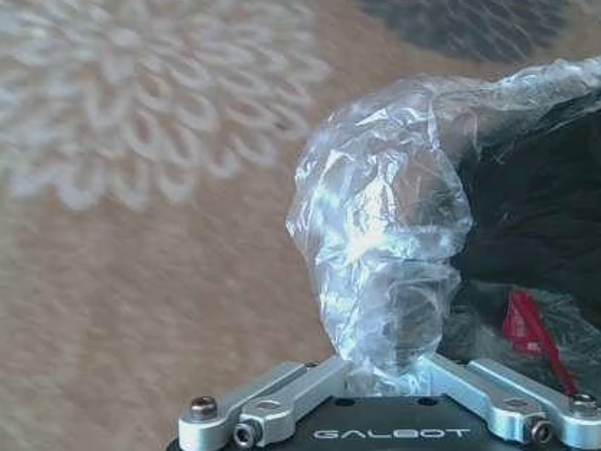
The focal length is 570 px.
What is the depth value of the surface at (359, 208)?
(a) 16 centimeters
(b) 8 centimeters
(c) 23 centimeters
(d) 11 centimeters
a
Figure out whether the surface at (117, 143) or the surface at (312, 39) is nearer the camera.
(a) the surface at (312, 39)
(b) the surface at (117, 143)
b
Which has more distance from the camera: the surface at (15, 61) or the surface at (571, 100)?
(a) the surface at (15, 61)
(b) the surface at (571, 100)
a
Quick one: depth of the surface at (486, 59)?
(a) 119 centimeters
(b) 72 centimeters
b
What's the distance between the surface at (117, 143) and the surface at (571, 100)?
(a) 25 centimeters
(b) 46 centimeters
b
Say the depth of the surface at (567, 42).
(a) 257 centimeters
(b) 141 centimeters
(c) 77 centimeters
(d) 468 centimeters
c
